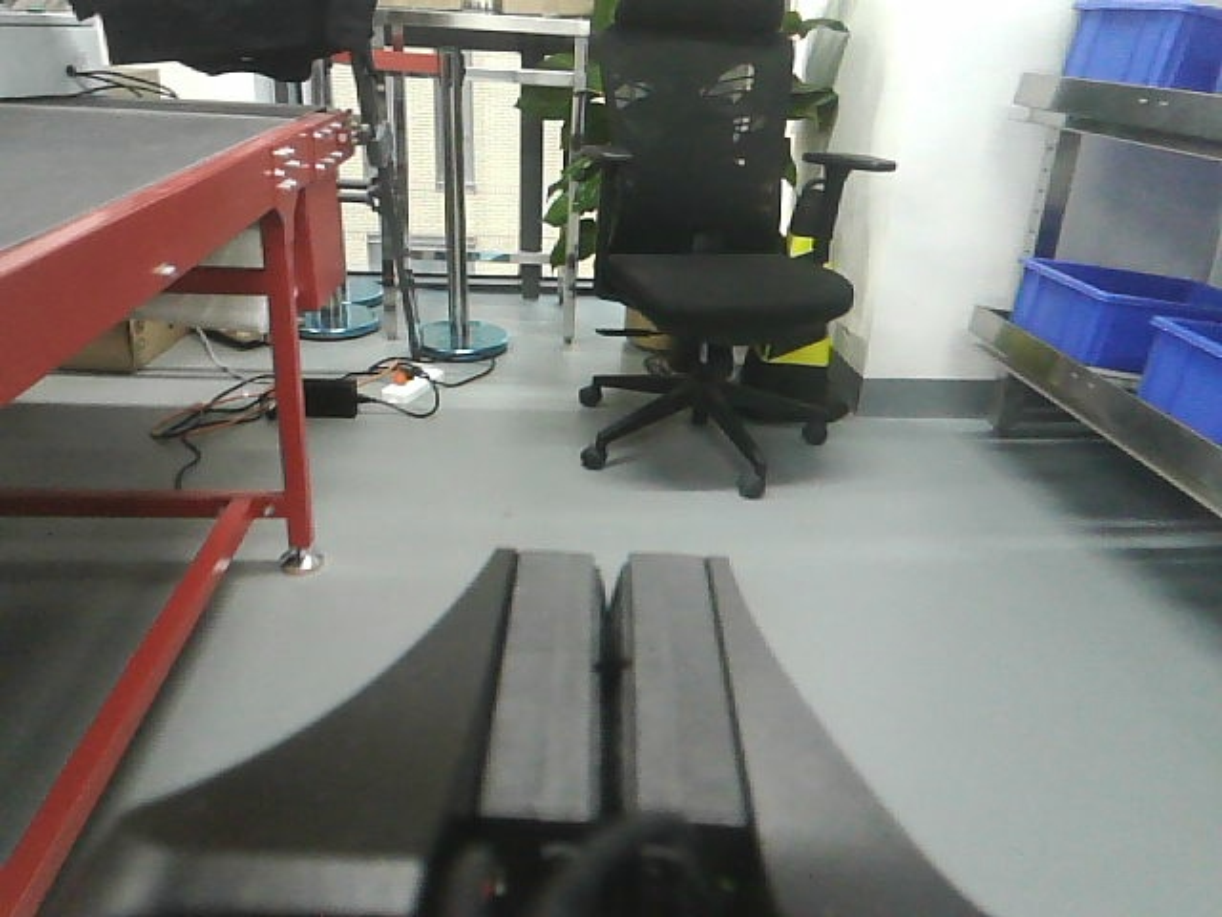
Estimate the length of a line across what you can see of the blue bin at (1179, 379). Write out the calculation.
Physical size ≈ 18.0 cm
Edges: (1179, 319), (1179, 421)
Apparent size = 421 − 319 = 102 px
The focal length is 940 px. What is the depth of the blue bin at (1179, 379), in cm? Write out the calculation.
Depth = focal length × physical size / apparent size = 940 × 18.0 / 102 = 165.9 cm
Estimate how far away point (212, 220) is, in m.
1.11
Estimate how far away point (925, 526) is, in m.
2.01
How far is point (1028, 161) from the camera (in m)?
2.34
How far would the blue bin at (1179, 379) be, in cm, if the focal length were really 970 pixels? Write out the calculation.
Depth = focal length × physical size / apparent size = 970 × 18.0 / 102 = 171.2 cm
